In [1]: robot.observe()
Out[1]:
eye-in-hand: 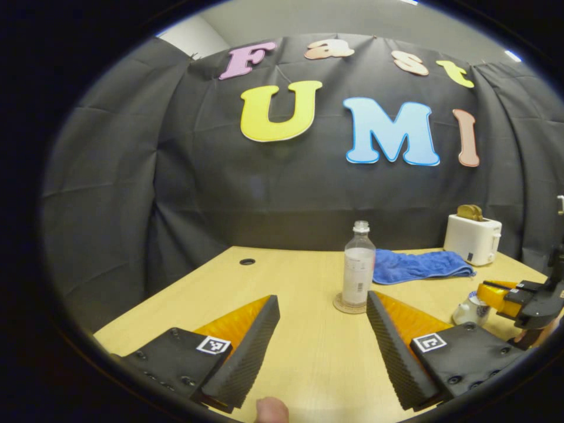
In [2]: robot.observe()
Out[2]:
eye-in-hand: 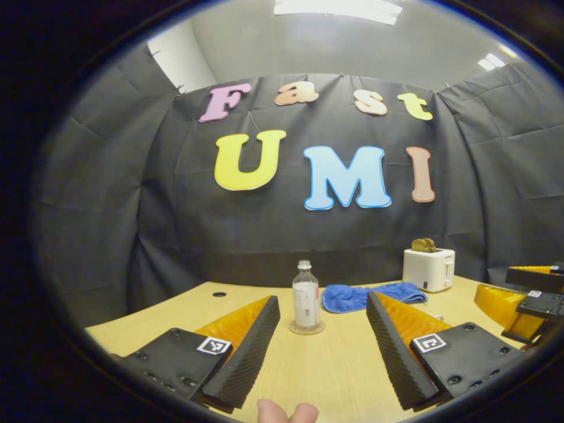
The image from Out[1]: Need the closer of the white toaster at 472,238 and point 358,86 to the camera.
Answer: The white toaster at 472,238.
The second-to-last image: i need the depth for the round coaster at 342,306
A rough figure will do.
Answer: ~35 cm.
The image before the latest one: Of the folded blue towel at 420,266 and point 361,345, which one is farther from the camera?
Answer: The folded blue towel at 420,266.
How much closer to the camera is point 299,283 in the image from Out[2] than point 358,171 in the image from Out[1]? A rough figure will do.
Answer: 21 cm.
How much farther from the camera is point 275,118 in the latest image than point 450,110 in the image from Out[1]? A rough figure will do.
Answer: 41 cm.
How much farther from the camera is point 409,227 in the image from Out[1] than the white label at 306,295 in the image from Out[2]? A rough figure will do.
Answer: 20 cm.
